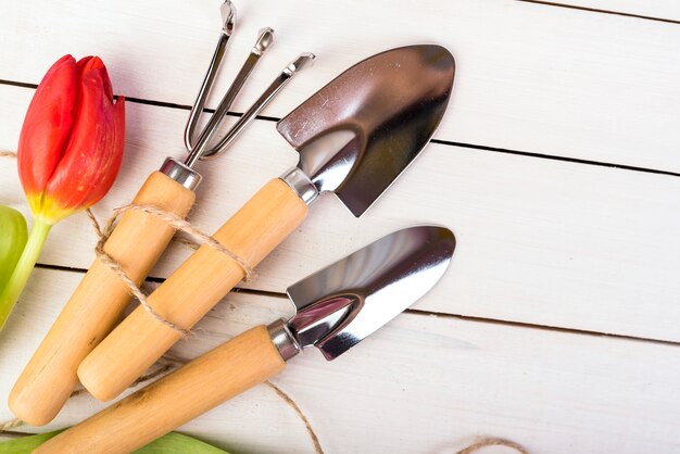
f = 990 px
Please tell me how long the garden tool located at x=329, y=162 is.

208 mm.

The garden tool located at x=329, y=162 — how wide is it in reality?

50 mm.

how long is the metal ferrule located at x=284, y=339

16 mm.

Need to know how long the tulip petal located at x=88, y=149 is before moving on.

61 mm.

